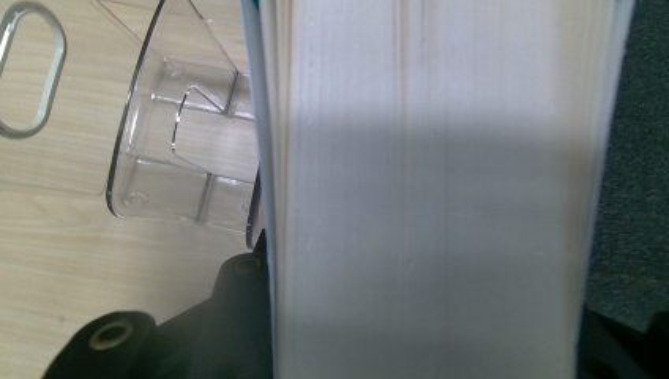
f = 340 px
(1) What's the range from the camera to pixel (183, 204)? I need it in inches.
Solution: 12.0in
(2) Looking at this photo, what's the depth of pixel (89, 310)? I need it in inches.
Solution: 11.7in
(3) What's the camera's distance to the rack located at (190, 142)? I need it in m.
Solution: 0.310m
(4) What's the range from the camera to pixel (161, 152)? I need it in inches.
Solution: 12.2in
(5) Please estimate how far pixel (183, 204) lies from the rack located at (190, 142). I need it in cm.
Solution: 5.6cm
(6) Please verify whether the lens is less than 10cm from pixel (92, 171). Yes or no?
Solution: No
